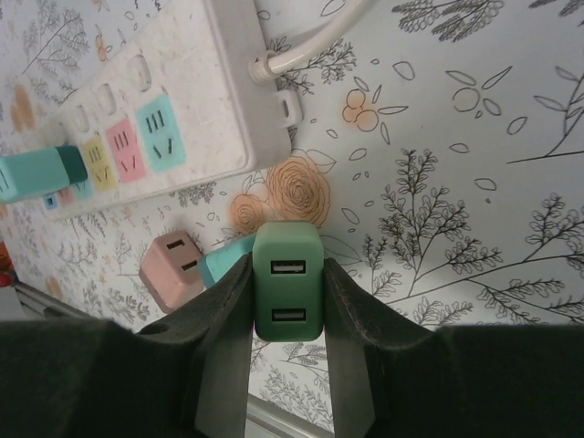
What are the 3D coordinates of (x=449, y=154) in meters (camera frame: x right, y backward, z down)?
(0.055, -0.127, -0.022)

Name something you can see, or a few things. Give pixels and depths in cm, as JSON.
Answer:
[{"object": "green plug", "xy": [287, 301], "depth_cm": 12.9}]

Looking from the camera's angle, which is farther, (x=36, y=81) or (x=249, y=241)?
(x=36, y=81)

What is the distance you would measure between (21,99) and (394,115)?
1.360ft

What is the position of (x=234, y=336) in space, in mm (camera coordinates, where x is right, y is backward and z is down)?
(-13, -80, 27)

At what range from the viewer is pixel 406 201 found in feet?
0.47

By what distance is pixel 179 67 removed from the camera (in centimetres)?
15.7

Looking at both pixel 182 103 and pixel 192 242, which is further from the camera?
pixel 192 242

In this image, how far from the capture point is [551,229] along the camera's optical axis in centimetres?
11.4

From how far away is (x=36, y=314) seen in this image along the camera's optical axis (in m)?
0.67

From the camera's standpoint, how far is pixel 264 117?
15.3 cm

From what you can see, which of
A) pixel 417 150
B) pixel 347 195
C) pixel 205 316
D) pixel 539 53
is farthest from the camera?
pixel 347 195

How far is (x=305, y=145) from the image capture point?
0.541 feet

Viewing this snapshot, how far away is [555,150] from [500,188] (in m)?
0.02

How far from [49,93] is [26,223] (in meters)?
0.28

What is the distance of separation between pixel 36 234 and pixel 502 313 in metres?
0.57

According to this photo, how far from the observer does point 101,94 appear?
203mm

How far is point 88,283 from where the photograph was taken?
42.1 cm
